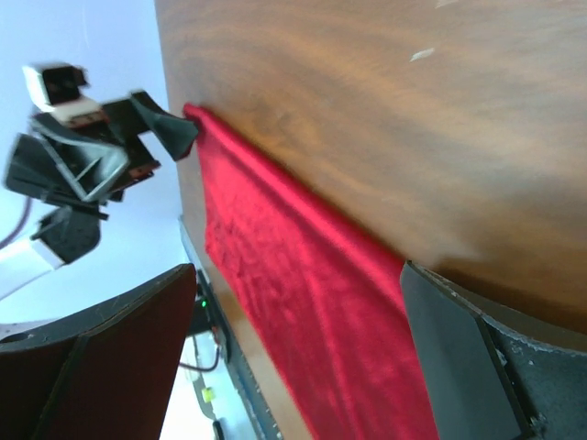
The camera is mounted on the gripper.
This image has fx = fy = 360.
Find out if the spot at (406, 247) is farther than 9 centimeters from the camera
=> Yes
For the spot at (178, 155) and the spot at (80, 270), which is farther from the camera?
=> The spot at (80, 270)
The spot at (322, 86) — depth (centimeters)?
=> 19.6 centimeters
